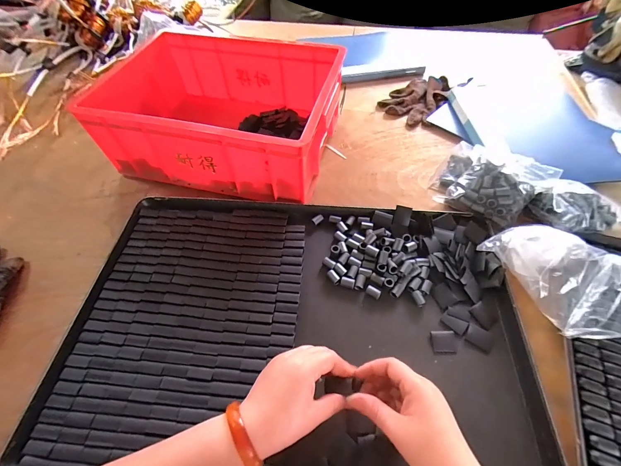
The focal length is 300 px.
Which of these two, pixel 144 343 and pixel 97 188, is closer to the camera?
pixel 144 343

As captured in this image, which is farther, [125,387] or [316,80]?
[316,80]

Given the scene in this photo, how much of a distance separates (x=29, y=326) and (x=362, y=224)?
50.4 centimetres

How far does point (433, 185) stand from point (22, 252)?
710mm

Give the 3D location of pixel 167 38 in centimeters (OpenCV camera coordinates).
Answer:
(-30.0, -40.8, 62.7)

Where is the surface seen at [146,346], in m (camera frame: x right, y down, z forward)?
(-0.213, 0.148, 0.389)

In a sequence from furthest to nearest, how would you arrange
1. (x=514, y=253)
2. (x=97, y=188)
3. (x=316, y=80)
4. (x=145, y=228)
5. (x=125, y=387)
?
1. (x=316, y=80)
2. (x=97, y=188)
3. (x=145, y=228)
4. (x=514, y=253)
5. (x=125, y=387)

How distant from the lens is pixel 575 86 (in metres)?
0.758

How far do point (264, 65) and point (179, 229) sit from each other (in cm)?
39.7

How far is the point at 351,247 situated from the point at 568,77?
0.813 meters

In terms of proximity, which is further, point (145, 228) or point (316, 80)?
point (316, 80)

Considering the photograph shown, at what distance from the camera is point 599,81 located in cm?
76.5

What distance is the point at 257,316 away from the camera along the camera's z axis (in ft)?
1.335

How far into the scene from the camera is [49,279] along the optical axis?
0.459 meters

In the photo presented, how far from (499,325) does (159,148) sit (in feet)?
1.965

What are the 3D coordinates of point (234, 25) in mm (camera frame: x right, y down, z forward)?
(-260, -710, 1024)

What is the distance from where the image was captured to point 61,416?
0.346 m

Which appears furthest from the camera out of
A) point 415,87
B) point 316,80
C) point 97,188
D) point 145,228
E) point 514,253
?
point 415,87

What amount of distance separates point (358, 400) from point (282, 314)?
150 millimetres

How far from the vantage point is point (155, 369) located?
0.372 meters

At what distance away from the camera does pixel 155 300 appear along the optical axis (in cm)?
42.6

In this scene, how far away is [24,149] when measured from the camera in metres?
0.646

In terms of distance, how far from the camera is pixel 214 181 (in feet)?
1.747
